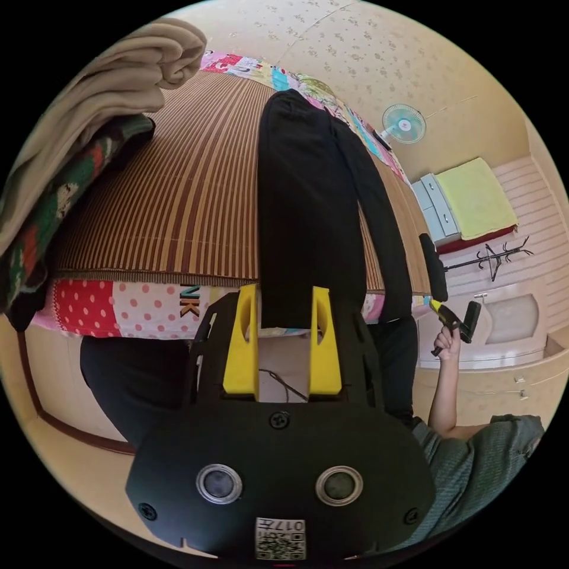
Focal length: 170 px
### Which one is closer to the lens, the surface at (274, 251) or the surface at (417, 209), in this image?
surface at (274, 251)

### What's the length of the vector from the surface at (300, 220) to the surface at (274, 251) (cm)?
12.2

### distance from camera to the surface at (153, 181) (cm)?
22.6

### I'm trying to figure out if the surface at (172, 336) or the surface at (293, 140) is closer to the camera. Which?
surface at (172, 336)

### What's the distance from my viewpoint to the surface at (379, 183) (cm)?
72.9

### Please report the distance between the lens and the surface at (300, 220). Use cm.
39.2

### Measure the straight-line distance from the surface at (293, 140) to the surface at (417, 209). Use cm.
143.1

